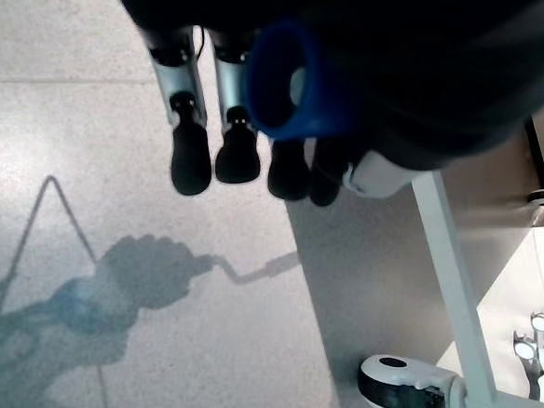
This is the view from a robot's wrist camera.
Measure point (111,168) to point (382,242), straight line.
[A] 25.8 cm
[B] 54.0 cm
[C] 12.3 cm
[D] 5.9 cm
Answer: [B] 54.0 cm
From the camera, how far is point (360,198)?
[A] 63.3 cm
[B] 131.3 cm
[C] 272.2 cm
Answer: [A] 63.3 cm
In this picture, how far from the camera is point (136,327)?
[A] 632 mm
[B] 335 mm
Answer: [B] 335 mm
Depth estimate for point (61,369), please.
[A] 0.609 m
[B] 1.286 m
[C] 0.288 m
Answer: [C] 0.288 m
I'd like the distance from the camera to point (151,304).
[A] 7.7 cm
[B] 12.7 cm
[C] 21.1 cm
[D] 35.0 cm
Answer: [D] 35.0 cm
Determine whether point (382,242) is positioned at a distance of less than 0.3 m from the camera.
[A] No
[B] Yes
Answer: [A] No
